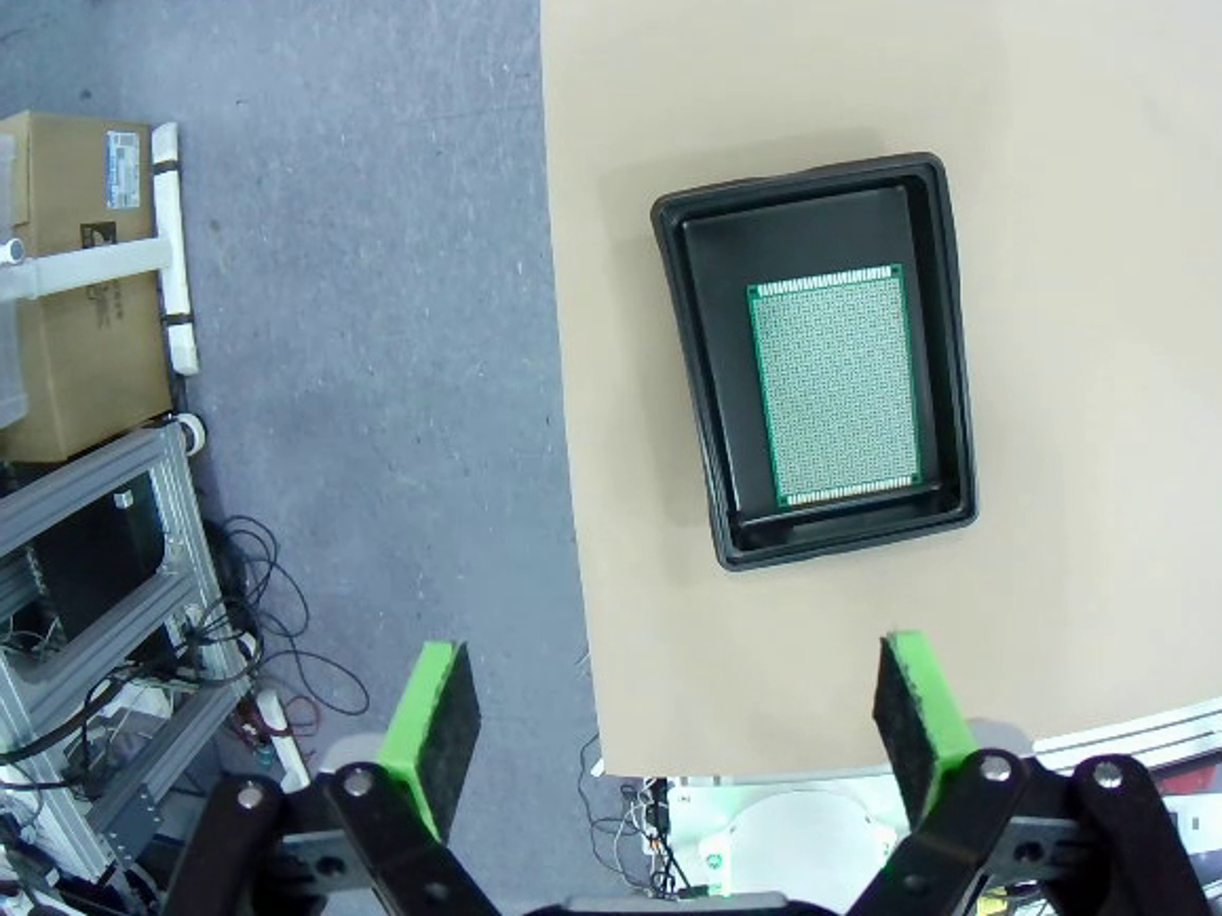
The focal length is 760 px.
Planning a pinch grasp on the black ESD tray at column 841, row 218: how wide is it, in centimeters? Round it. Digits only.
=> 13
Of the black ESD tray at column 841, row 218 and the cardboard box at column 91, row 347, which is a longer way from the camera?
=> cardboard box
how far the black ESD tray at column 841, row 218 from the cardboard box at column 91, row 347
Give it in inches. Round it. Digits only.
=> 52
